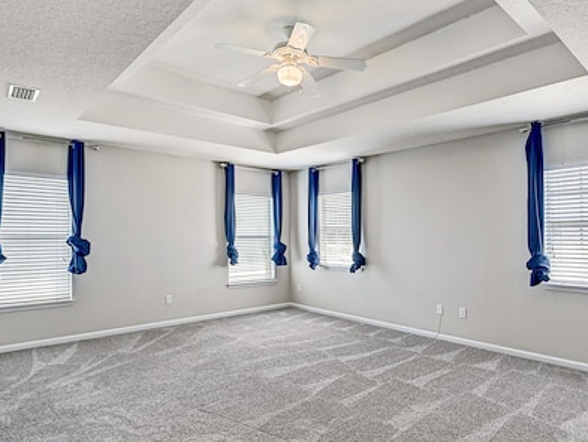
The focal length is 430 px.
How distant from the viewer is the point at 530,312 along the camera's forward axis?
4358 millimetres

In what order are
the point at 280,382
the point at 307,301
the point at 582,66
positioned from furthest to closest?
the point at 307,301 > the point at 280,382 > the point at 582,66

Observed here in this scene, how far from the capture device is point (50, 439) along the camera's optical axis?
9.24 feet

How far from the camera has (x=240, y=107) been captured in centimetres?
530

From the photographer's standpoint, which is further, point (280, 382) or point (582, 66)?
point (280, 382)

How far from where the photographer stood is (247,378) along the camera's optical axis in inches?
155

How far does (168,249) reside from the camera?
616 centimetres

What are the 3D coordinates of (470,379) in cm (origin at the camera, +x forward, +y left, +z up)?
(376, -163, -146)

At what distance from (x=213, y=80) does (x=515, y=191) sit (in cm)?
353

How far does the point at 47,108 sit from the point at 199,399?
295cm

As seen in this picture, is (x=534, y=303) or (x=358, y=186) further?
(x=358, y=186)

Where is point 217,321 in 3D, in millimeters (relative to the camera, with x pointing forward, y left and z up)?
(6362, 1129, -1516)

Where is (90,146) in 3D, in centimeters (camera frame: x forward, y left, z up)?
(551, 252, 92)

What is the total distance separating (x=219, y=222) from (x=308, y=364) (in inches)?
121

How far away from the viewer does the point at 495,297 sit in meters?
4.64

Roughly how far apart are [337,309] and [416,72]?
3863 mm

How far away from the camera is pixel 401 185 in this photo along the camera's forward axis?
571cm

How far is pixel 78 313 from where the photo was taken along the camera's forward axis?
535 centimetres

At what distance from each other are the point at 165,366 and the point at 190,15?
10.8 ft

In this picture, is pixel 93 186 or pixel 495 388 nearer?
pixel 495 388

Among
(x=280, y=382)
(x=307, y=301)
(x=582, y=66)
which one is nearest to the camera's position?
(x=582, y=66)

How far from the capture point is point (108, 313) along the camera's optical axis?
5.58m

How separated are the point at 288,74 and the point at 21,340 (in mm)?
4248
